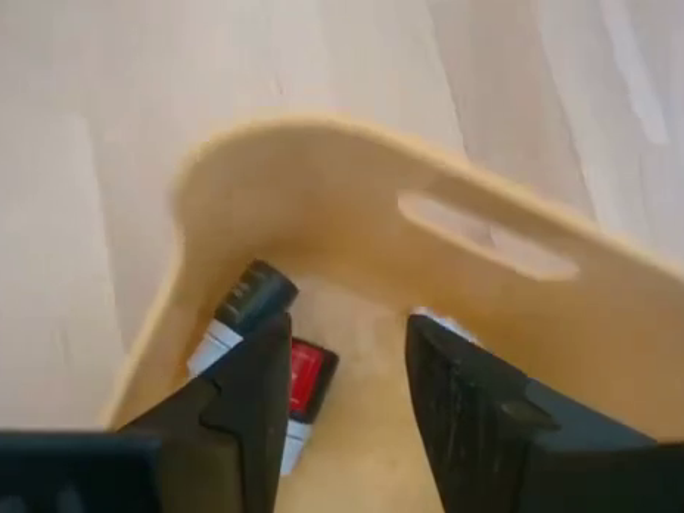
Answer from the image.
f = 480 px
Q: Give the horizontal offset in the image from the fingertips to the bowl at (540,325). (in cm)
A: right: 6.1
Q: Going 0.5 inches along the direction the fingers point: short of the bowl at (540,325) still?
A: yes
